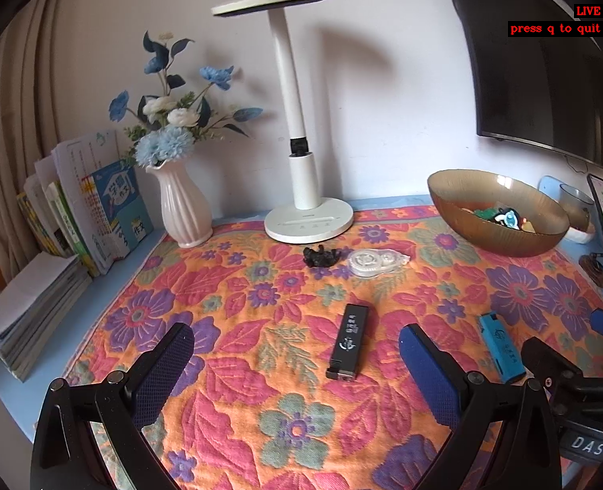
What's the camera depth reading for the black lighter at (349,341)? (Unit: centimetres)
About 20.0 centimeters

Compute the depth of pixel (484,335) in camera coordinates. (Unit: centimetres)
About 17.5 centimeters

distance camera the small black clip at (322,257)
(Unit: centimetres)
About 31.6 centimeters

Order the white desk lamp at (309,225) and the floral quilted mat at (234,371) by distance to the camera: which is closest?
The floral quilted mat

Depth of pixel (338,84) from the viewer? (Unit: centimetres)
About 41.2 centimeters

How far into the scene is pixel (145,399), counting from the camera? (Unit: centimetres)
About 5.7 centimeters

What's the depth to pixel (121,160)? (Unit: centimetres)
About 43.9 centimeters

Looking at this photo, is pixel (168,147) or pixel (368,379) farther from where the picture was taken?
Pixel (168,147)

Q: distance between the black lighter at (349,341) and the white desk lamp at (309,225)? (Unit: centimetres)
About 23.1 centimeters

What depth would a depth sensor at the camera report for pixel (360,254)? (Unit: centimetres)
About 30.8 centimeters

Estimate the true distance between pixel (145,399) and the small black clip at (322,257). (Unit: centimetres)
About 27.3 centimeters

